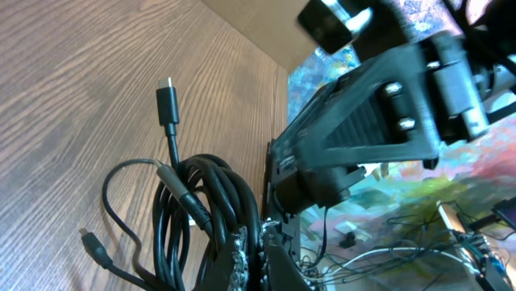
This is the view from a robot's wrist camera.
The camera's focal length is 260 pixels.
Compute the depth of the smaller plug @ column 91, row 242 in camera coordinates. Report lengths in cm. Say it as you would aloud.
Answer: twenty-seven centimetres
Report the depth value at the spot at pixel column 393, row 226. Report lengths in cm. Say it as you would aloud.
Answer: one hundred fifty centimetres
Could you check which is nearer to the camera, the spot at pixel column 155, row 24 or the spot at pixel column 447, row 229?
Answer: the spot at pixel column 155, row 24
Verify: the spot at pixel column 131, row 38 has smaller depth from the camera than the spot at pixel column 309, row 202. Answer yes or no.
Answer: no
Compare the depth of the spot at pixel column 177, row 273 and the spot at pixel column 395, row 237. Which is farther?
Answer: the spot at pixel column 395, row 237
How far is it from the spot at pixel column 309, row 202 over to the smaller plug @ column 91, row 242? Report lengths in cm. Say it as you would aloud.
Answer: twenty-eight centimetres
